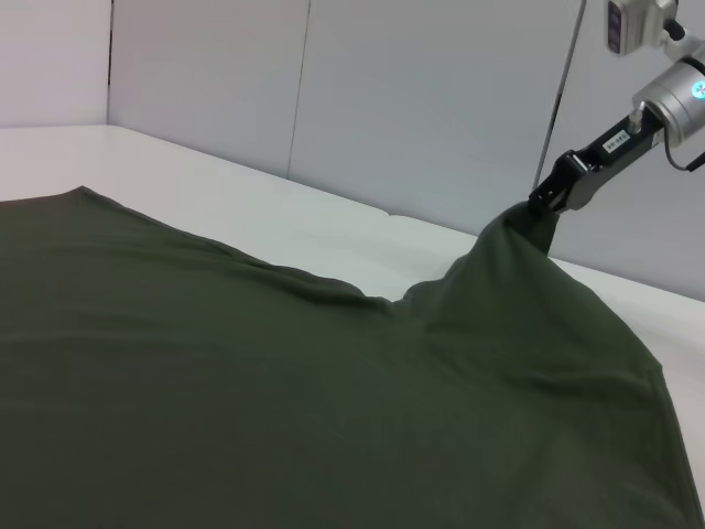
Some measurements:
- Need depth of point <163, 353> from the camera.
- ~18.5in
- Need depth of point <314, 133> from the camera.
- ~40.2in
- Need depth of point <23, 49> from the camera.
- ~40.2in
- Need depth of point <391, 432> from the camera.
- ~16.6in
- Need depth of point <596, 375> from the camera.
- ~20.2in
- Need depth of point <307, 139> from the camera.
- ~40.5in
